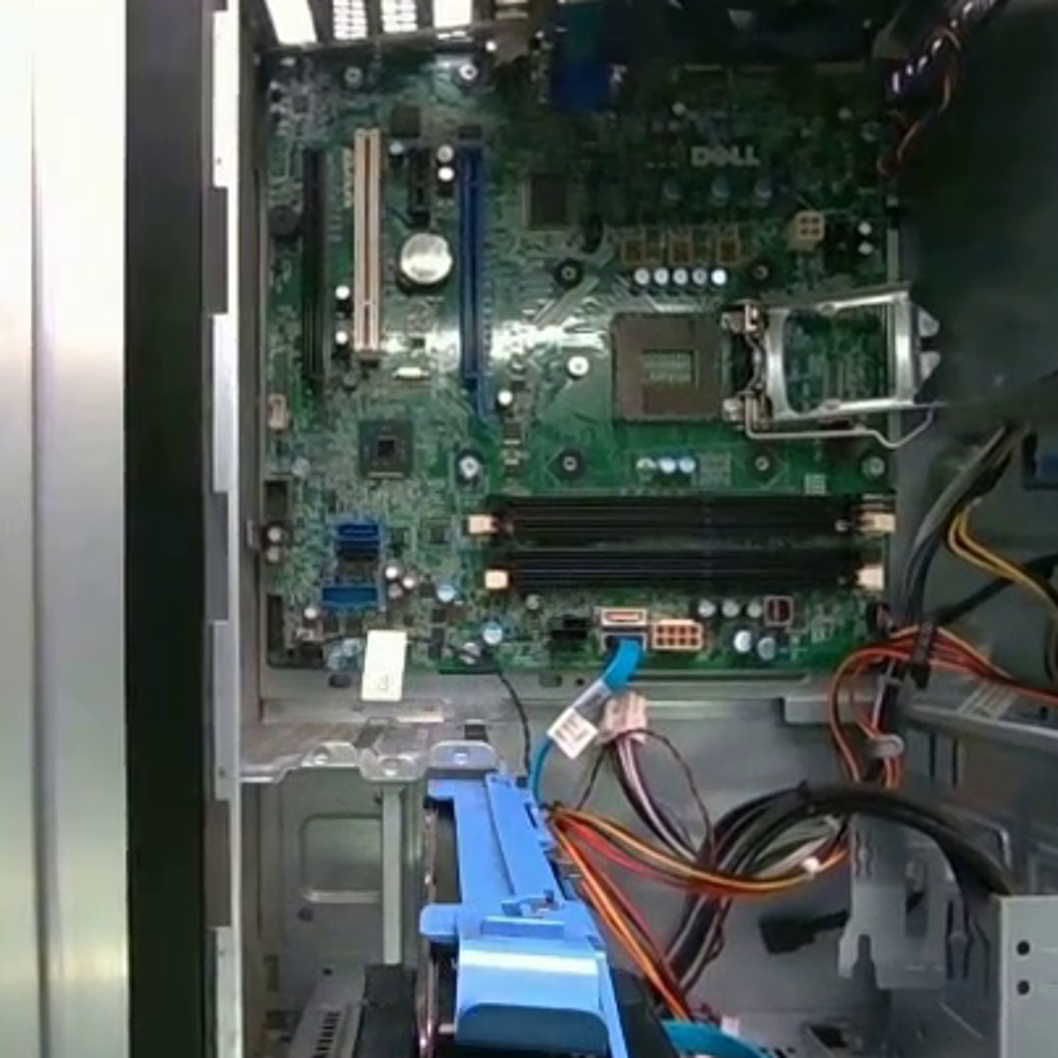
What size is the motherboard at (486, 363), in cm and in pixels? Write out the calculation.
True span ≈ 24.1 cm
Edges: (266, 361), (891, 368)
Span in pixels = √((891 − 266)² + (368 − 361)²) = 625 px
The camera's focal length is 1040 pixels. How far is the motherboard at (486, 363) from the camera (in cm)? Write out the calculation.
Depth = focal length × true span / span in pixels = 1040 × 24.1 / 625 = 40.1 cm
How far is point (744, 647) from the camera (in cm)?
39.6
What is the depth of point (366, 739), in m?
0.34
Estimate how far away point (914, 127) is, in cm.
39.4
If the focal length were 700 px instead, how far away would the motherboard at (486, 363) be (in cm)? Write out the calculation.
Depth = focal length × true span / span in pixels = 700 × 24.1 / 625 = 27.0 cm
